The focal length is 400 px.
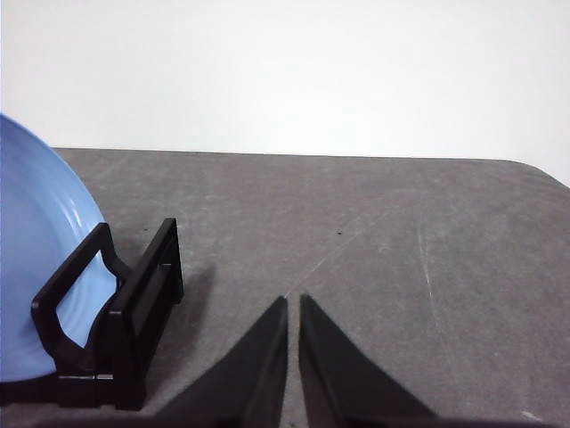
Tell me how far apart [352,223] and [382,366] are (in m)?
0.225

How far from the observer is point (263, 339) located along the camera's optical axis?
9.3 centimetres

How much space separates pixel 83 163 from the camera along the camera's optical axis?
0.649 m

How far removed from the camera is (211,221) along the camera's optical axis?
48.7 cm

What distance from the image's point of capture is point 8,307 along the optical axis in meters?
0.272

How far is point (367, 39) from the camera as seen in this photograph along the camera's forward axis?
649mm

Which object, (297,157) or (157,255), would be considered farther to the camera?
(297,157)

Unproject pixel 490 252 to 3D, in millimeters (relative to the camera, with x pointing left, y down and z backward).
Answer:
(-218, 44, -444)

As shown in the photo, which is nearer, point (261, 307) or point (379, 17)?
point (261, 307)

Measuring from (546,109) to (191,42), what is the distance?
0.611 m

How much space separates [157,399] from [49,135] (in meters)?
0.618

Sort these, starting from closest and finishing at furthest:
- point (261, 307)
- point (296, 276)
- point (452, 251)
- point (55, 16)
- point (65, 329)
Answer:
point (65, 329) < point (261, 307) < point (296, 276) < point (452, 251) < point (55, 16)

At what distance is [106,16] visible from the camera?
63.1 cm

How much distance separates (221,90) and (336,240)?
14.49 inches

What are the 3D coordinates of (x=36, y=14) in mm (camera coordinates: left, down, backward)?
(401, -311, -628)

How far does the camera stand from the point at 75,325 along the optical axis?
0.294m

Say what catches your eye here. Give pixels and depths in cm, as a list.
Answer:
- blue plate (36, 259): 30.8 cm

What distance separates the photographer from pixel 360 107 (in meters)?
0.695
